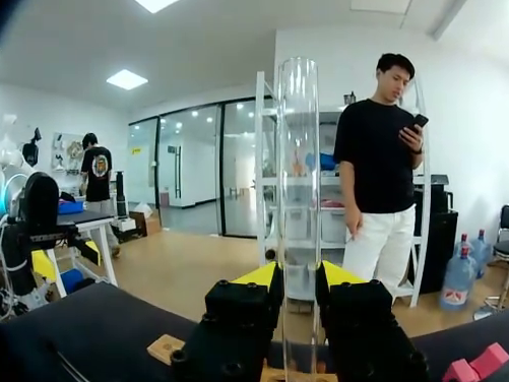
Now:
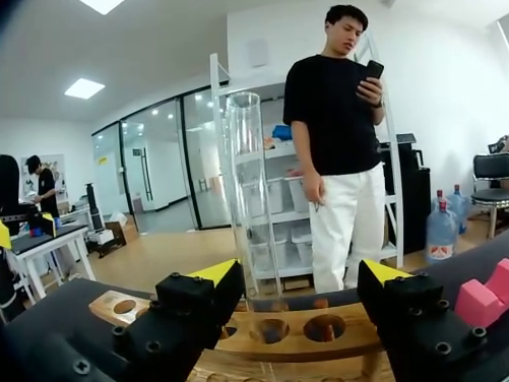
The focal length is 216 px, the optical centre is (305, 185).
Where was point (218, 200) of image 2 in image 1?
[246, 210]
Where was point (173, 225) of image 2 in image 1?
[197, 225]
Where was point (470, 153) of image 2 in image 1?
[499, 200]
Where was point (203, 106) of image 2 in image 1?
[244, 115]
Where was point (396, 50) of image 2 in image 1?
[439, 86]
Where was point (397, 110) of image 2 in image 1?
[434, 149]
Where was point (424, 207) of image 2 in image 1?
[446, 250]
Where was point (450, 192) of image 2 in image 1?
[474, 237]
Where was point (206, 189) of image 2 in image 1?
[236, 197]
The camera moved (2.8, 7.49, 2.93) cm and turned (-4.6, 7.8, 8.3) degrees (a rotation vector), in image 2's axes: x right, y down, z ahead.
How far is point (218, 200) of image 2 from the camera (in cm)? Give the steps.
Same point in image 1: (246, 210)
Lens distortion: too large to triangulate
Depth by eye ~ 326.3 cm
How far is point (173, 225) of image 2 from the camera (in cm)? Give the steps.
Same point in image 1: (197, 225)
Lens distortion: too large to triangulate
Depth by eye ~ 337.7 cm
